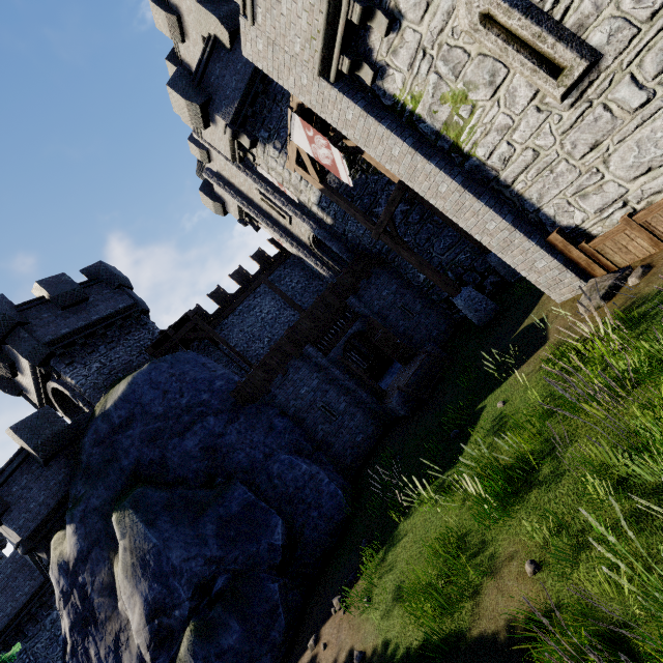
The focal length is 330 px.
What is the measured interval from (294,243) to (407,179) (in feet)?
39.6

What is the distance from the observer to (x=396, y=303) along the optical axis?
15.7 metres

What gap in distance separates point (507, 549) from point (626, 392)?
9.26 feet

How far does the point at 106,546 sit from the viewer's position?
1048 centimetres

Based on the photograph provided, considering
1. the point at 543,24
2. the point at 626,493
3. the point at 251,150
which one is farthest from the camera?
the point at 251,150

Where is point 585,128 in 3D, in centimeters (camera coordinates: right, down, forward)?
(462, -368, 603)

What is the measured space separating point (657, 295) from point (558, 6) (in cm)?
490

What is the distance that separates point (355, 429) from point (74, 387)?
13.4 m

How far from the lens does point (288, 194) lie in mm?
16781

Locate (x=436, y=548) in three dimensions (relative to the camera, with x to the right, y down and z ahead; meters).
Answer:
(1.75, 3.61, 5.51)

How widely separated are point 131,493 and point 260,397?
5.14 metres

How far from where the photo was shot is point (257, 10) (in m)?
7.88

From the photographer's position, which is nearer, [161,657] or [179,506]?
[161,657]

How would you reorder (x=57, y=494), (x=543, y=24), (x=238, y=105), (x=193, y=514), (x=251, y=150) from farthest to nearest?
(x=251, y=150), (x=238, y=105), (x=57, y=494), (x=193, y=514), (x=543, y=24)

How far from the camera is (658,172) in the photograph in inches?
230

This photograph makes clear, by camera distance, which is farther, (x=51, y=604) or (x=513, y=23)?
(x=51, y=604)

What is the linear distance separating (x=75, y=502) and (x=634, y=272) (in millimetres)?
17619

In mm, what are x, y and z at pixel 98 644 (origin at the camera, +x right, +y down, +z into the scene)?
(-6714, 9047, 9570)

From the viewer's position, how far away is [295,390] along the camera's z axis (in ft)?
44.9

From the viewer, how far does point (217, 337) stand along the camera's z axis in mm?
17219

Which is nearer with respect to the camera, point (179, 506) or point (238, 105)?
point (179, 506)

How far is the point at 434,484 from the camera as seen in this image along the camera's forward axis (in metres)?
7.43

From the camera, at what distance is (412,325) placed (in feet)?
50.9
